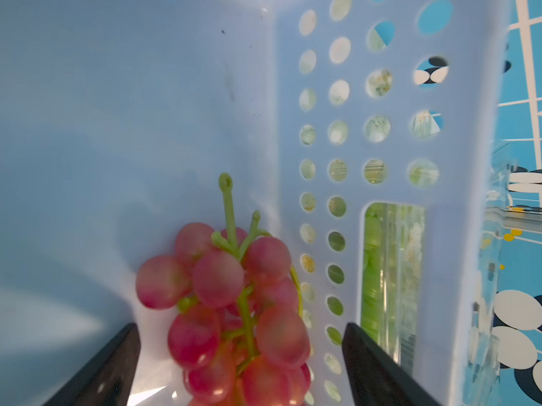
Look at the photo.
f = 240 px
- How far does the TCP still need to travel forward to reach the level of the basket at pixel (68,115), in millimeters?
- about 18mm
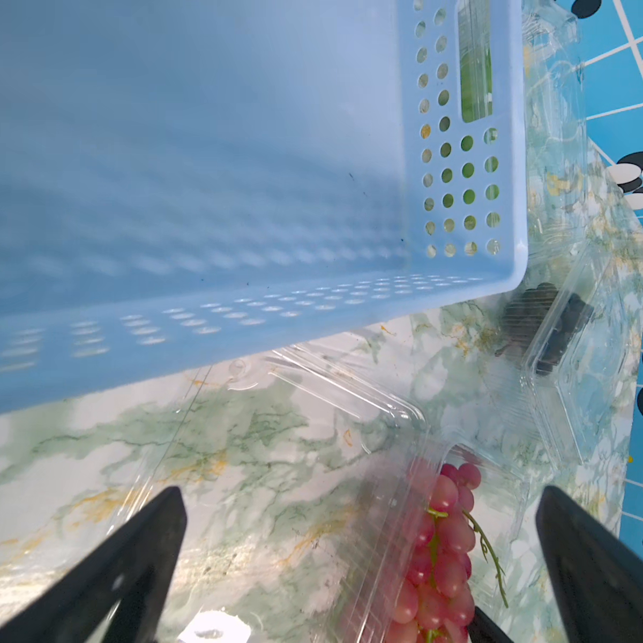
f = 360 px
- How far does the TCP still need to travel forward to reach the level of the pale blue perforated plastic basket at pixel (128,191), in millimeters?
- about 98mm
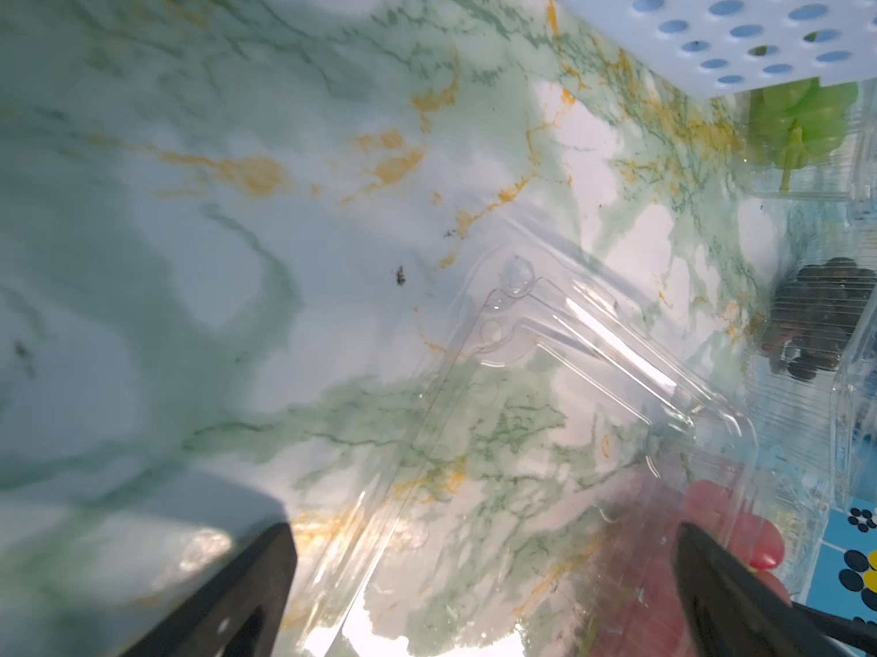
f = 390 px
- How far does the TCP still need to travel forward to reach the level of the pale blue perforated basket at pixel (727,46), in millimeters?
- about 91mm
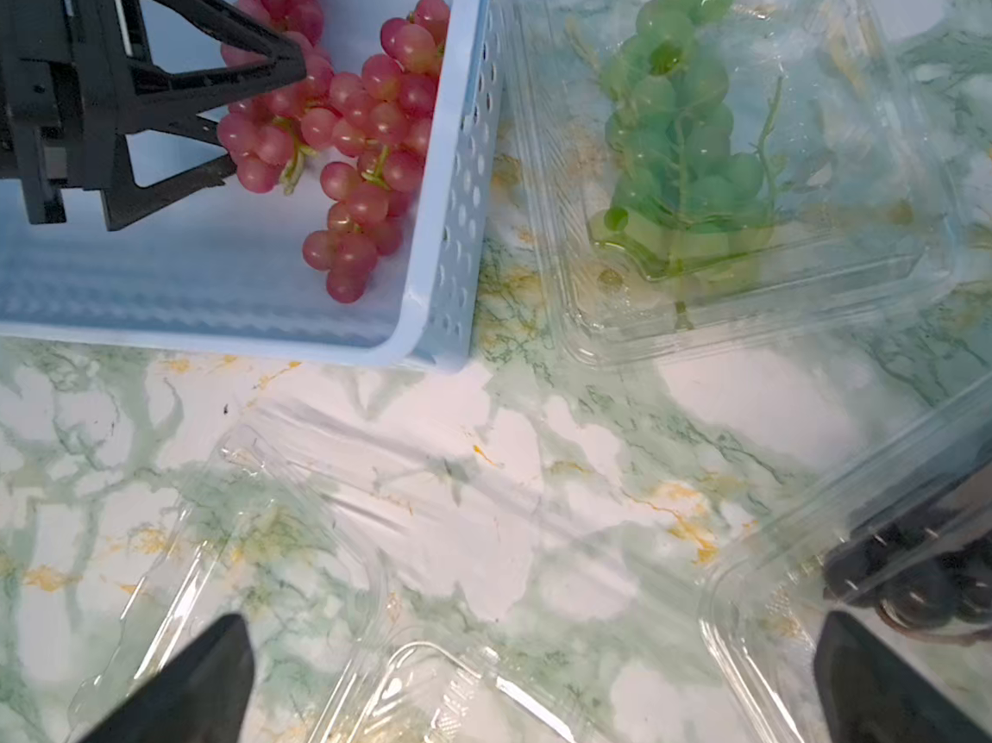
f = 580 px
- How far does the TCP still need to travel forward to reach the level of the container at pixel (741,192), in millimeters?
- about 165mm
